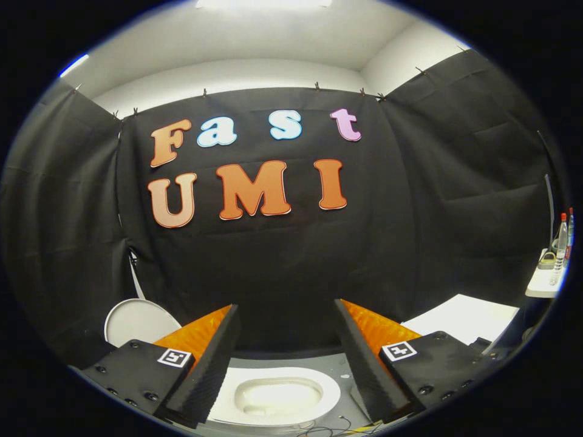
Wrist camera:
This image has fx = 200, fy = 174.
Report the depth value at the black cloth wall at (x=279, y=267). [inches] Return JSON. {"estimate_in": 41.4}
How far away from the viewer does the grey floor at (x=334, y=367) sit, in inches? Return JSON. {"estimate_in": 35.4}
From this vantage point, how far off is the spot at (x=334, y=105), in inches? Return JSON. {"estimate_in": 45.7}
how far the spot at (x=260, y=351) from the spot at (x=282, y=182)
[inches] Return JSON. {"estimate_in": 51.4}
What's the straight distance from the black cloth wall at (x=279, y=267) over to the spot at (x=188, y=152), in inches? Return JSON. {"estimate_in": 37.6}
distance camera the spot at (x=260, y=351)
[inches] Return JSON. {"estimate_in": 42.8}
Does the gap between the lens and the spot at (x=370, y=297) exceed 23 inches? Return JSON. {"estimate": true}
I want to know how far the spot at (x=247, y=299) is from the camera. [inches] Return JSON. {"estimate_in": 41.5}
